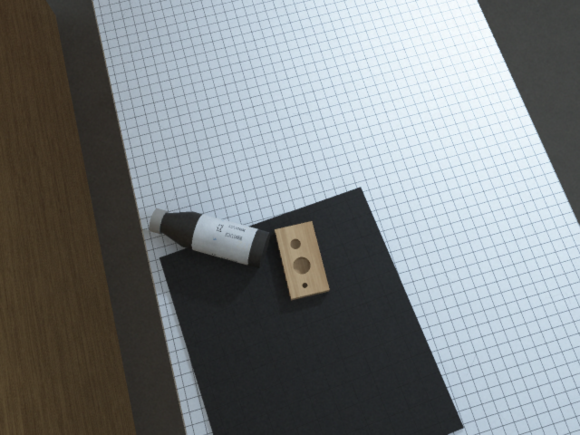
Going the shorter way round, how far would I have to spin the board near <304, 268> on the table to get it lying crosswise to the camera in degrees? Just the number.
77

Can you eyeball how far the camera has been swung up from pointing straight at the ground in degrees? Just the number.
16

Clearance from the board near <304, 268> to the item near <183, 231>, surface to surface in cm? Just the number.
0.8

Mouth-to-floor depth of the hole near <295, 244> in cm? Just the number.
0.8

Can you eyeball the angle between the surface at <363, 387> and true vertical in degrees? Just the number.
90

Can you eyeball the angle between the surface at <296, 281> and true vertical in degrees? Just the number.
89

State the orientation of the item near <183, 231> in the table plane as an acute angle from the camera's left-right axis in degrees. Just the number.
16

